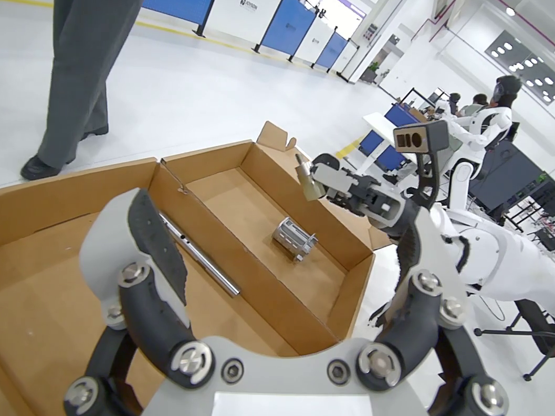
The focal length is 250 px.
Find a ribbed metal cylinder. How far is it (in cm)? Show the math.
Location: (294, 240)
Edges: (276, 227), (309, 252)
Size in the image = √((309 - 276)² + (252 - 227)²) = 41 px
True size ≈ 6.5 cm
Distance from the camera = focal length · true size / size in the image = 250 · 6.5 / 41 = 39.6 cm
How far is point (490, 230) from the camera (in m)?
0.342
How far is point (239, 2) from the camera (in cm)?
325.8
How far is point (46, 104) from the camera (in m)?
1.182
